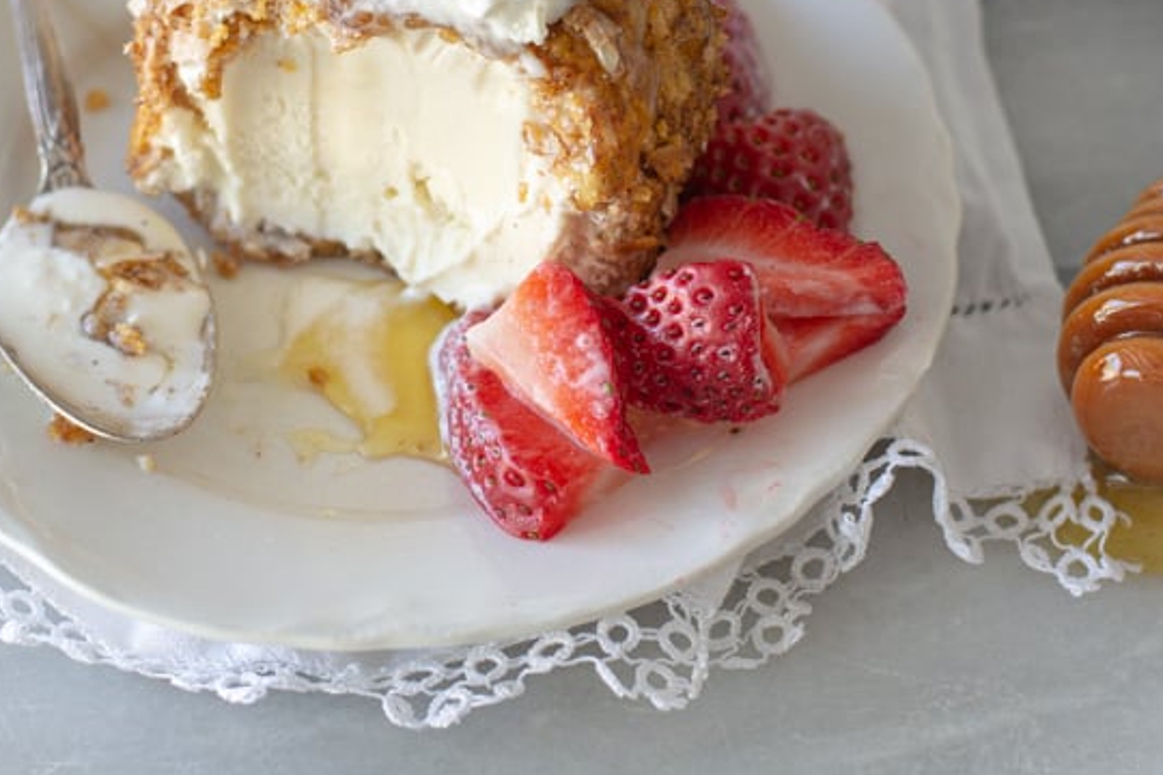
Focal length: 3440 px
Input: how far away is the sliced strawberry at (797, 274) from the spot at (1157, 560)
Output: Roughly 6.6 centimetres.
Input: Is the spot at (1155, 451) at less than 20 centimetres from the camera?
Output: No.
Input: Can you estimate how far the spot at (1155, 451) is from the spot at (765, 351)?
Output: Roughly 5.8 centimetres.
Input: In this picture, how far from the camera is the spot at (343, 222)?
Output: Roughly 52.4 centimetres.
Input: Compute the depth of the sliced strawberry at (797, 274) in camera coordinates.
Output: Roughly 48.8 centimetres.
